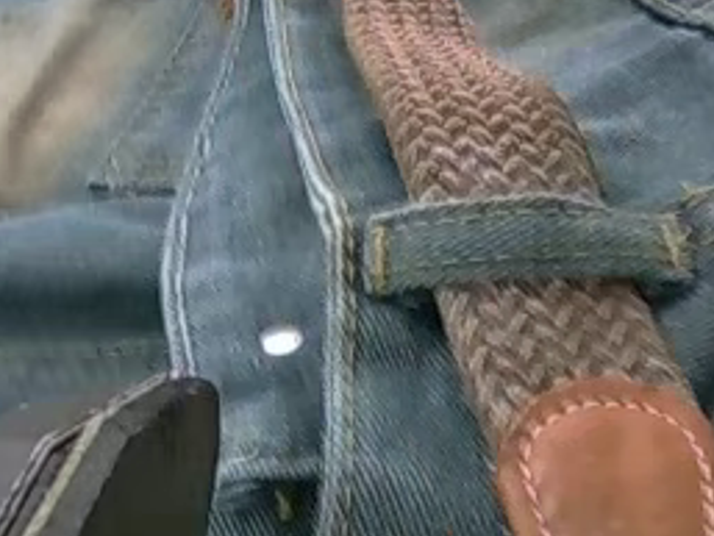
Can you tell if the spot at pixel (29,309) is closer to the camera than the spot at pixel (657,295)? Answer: no
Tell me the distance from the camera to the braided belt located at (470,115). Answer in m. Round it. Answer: 0.18 metres
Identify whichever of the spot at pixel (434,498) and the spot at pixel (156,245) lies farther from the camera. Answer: the spot at pixel (156,245)
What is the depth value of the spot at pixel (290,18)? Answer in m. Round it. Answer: 0.22 metres
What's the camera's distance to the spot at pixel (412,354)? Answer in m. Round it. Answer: 0.16 metres
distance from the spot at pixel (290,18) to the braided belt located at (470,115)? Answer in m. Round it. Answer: 0.06 metres
